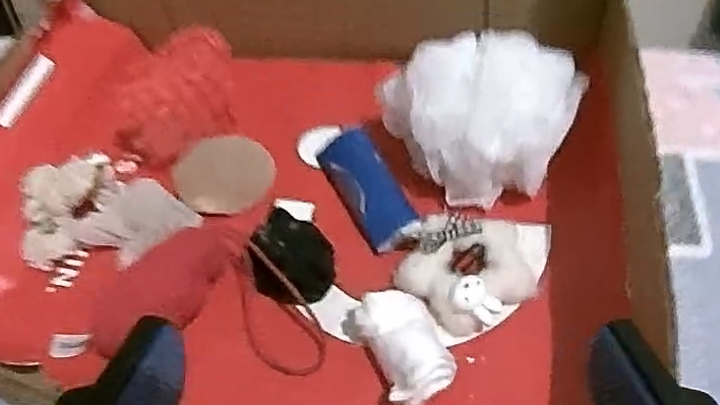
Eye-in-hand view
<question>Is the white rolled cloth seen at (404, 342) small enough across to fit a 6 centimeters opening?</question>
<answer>yes</answer>
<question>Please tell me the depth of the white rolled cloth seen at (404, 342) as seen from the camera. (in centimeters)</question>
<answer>Around 23.8 centimeters.</answer>
